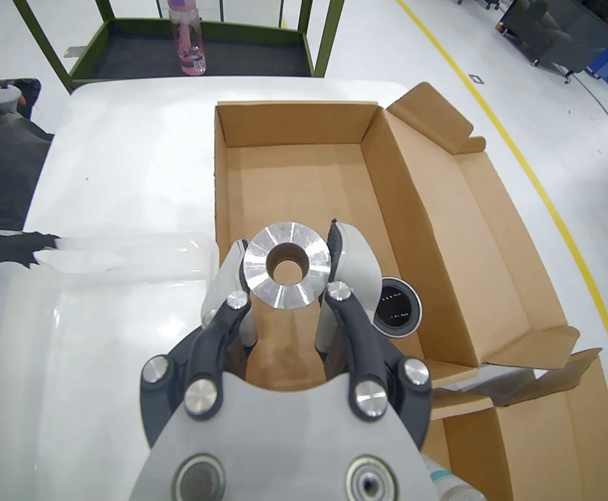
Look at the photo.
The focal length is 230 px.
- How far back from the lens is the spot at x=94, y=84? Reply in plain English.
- Measured from the camera, the spot at x=94, y=84 is 35.2 cm away.
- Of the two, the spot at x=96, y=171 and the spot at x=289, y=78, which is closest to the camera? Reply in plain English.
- Looking at the spot at x=96, y=171 and the spot at x=289, y=78, what sits nearer the lens is the spot at x=96, y=171.
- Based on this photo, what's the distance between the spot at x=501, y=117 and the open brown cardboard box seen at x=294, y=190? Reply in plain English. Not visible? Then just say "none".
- Going straight from the spot at x=501, y=117 to the open brown cardboard box seen at x=294, y=190 covers 213.3 cm.
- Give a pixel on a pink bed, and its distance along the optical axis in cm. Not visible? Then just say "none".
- none
